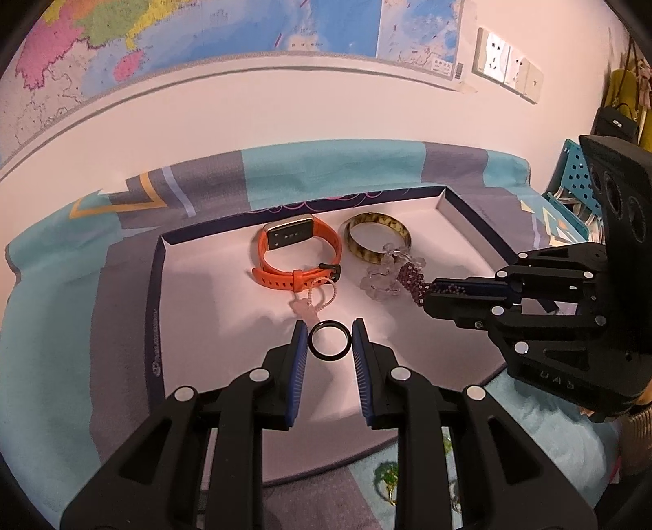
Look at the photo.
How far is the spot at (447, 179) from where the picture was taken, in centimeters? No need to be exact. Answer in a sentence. The distance from the camera to the spot at (447, 179) is 36 centimeters.
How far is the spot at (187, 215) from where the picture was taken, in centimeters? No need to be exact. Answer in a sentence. The distance from the camera to the spot at (187, 215) is 26 centimeters.
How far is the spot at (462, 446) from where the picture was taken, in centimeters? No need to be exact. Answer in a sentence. The distance from the camera to the spot at (462, 446) is 5 centimeters.
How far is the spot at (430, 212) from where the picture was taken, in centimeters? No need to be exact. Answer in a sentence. The distance from the camera to the spot at (430, 212) is 27 centimeters.
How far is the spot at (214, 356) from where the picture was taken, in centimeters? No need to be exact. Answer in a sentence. The distance from the camera to the spot at (214, 356) is 14 centimeters.
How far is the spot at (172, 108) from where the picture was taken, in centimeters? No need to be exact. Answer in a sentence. The distance from the camera to the spot at (172, 108) is 19 centimeters.
